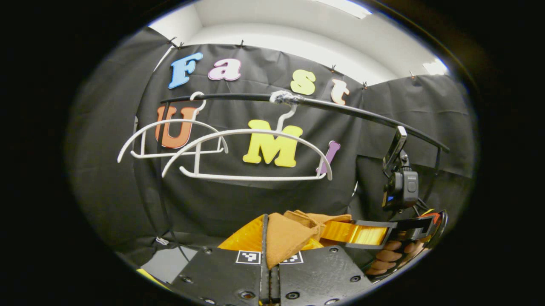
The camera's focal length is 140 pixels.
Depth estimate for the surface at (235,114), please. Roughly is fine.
647mm.
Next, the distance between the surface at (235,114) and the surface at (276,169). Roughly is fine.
395mm.
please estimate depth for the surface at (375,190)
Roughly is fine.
665mm.
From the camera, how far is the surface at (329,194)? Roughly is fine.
819mm.
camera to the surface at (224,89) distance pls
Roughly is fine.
613mm.
